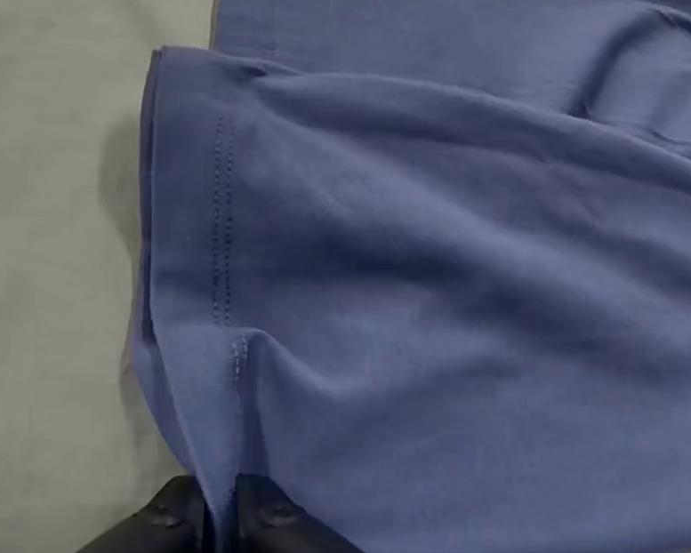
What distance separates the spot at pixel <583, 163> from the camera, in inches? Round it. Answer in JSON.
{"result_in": 7}

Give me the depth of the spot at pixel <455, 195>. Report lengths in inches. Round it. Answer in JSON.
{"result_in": 7}

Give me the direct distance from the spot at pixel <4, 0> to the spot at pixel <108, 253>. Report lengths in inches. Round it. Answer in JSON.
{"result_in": 5}

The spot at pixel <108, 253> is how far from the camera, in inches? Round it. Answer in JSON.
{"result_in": 5}

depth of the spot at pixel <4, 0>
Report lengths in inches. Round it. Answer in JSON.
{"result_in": 6}

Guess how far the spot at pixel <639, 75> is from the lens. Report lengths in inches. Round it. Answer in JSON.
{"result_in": 9}

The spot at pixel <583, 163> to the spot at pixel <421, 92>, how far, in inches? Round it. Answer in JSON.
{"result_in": 3}

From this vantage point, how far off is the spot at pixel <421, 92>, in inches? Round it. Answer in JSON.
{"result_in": 7}

